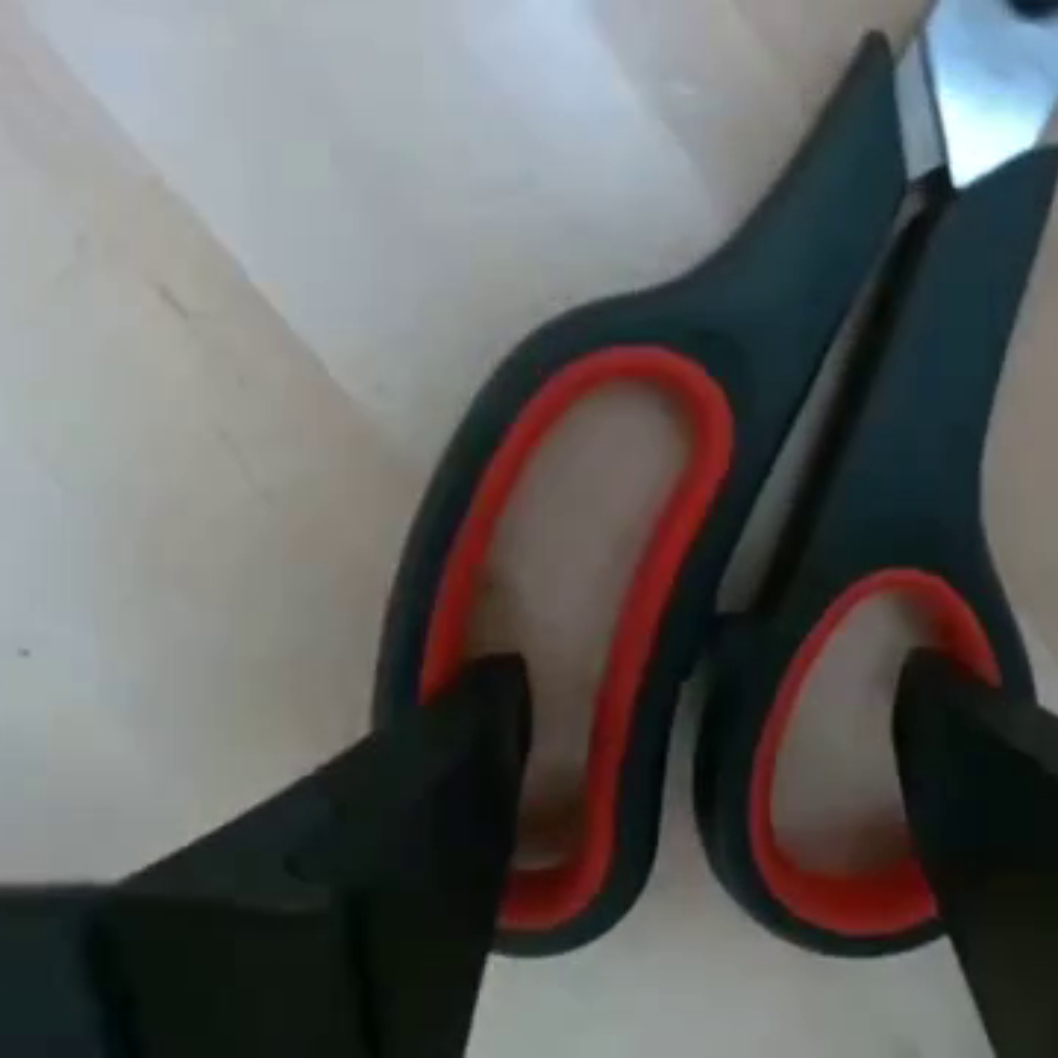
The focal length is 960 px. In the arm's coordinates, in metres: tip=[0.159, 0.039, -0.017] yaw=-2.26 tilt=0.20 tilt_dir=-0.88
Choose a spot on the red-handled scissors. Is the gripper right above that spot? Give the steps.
Red-handled scissors: pixel (700, 677)
Spot straight below the gripper: (711, 696)
Gap right in the picture ≈ -0.002 m
Gap up in the picture ≈ 0.004 m
Picture right, in the arm's axes = (cos(yaw), sin(yaw)) = (cos(-2.26), sin(-2.26)) = (-0.636, -0.772)
Picture up, in the arm's axes = (-sin(yaw), cos(yaw)) = (0.772, -0.636)
Move = gap right × picture right + gap up × picture up = -0.002 × (-0.636, -0.772) + 0.004 × (0.772, -0.636) = (0.004, -0.001) m
New position = tip + move = (0.159, 0.039) + (0.004, -0.001) = (0.163, 0.038) m
Length of the move = √(0.004² + (-0.001)²) = 0.004 m
Lined up (within 0.02 m)? 0.004 < 0.02, so yes
